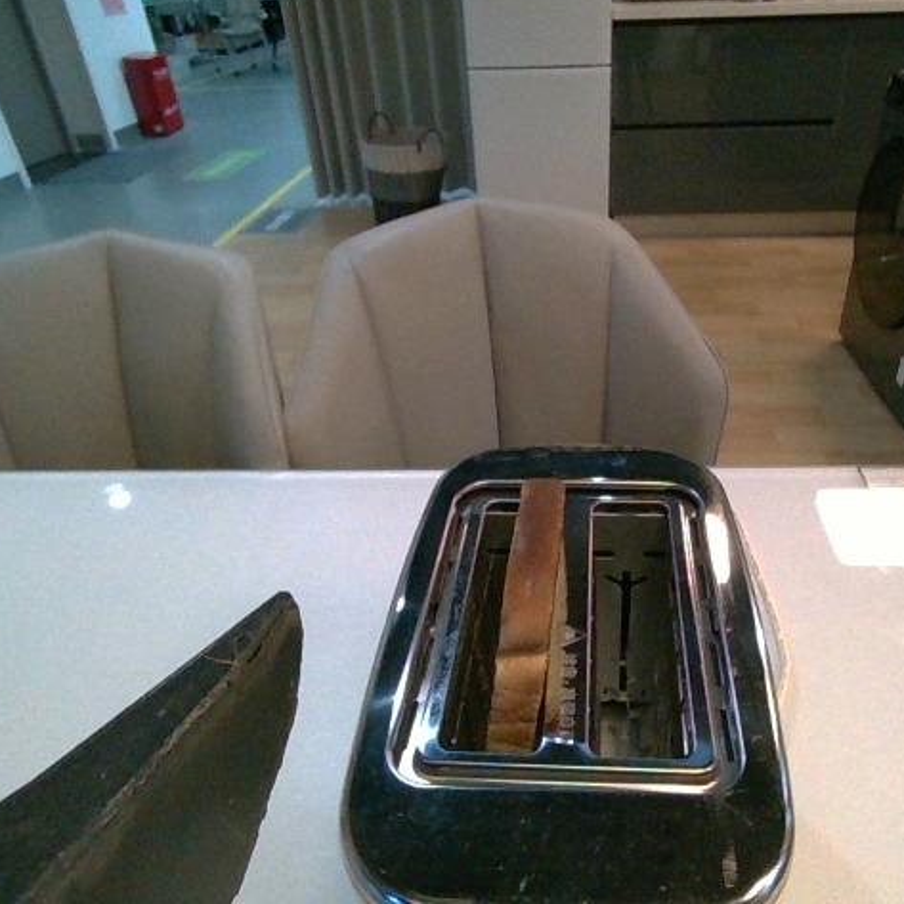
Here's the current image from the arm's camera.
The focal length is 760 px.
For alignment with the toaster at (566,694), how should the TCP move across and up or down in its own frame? left: 0.2 cm; down: 14.2 cm
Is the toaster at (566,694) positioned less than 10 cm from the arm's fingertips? no
